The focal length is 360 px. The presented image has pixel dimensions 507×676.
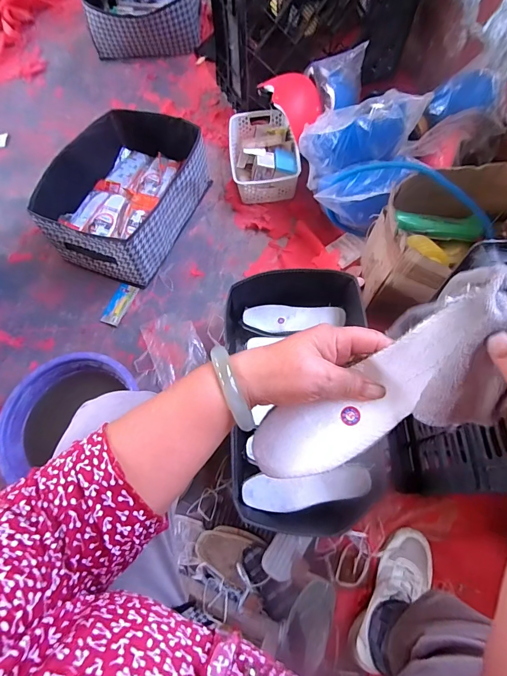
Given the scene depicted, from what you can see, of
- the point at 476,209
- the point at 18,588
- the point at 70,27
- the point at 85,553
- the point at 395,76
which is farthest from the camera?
the point at 70,27

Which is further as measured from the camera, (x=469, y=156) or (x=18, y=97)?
(x=18, y=97)

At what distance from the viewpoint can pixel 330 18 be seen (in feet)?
3.512

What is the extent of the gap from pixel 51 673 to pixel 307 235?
986mm

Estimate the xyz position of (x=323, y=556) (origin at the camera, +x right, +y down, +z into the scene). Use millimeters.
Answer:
(135, 420, 696)

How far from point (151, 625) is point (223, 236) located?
3.101ft

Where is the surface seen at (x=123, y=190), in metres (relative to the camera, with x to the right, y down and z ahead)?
(-0.377, -0.426, 1.039)

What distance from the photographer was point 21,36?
150.2cm

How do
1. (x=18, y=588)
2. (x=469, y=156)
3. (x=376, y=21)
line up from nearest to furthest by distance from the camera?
1. (x=18, y=588)
2. (x=469, y=156)
3. (x=376, y=21)

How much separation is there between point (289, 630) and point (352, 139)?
0.992 metres

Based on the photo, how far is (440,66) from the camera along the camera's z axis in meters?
1.137

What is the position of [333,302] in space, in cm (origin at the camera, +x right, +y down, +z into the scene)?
(18.2, -8.1, 82.8)

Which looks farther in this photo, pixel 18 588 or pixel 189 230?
pixel 189 230

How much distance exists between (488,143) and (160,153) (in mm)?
921

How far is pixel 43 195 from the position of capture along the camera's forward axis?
2.978 feet

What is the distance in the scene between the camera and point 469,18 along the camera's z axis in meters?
1.006

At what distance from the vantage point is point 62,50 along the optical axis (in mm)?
1476

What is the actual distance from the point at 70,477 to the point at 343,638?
0.662m

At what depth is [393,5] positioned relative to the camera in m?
1.169

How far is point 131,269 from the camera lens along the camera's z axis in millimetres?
911

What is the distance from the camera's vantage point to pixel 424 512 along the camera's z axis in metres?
0.740

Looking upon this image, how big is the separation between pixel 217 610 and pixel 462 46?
5.057ft
